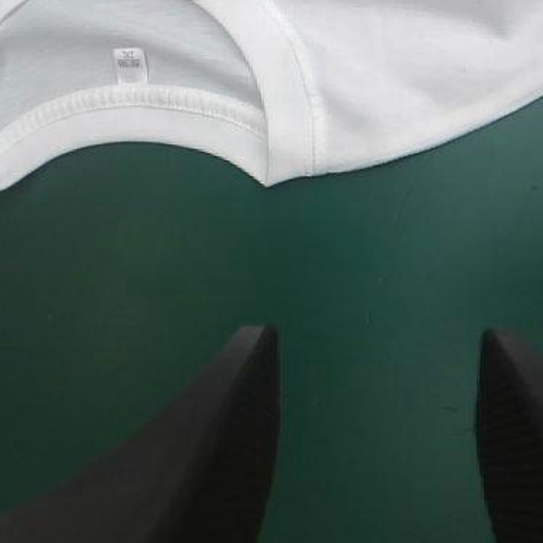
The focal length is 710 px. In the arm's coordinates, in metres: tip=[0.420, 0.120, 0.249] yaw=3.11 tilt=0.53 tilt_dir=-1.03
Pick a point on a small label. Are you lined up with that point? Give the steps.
Small label: at (132, 58)
Spot straight below the gripper: (498, 308)
Gap right in the picture ≈ -0.165 m
Gap up in the picture ≈ 0.107 m
Picture right, in the arm's axes = (cos(yaw), sin(yaw)) = (cos(3.11), sin(3.11)) = (-1.000, 0.032)
Picture up, in the arm's axes = (-sin(yaw), cos(yaw)) = (-0.032, -1.000)
Move = gap right × picture right + gap up × picture up = -0.165 × (-1.000, 0.032) + 0.107 × (-0.032, -1.000) = (0.162, -0.112) m
Goal = tip + move = (0.420, 0.120) + (0.162, -0.112) = (0.582, 0.008) m
Length of the move = √(0.162² + (-0.112)²) = 0.197 m
Lined up (within 0.02 m)? 0.197 ≥ 0.02, so no
